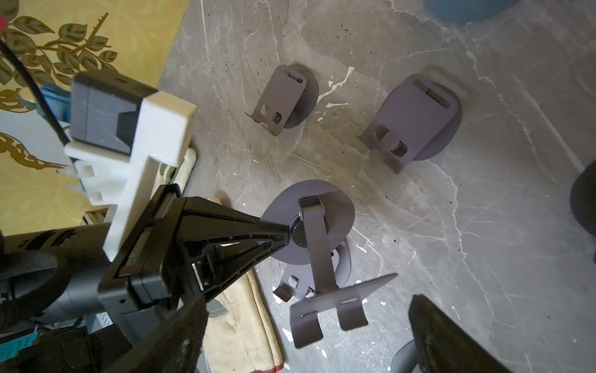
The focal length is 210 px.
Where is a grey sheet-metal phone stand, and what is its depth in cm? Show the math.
Pixel: (413, 128)
Edges: (385, 100), (443, 148)
Apparent size = sqrt((443 - 385)^2 + (148 - 100)^2) = 75 px
Physical size ≈ 7.8 cm
Depth = focal length * physical size / apparent size = 210 * 7.8 / 75 = 21.8 cm
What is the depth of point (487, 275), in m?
0.201
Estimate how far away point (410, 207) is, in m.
0.231
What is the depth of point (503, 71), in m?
0.206
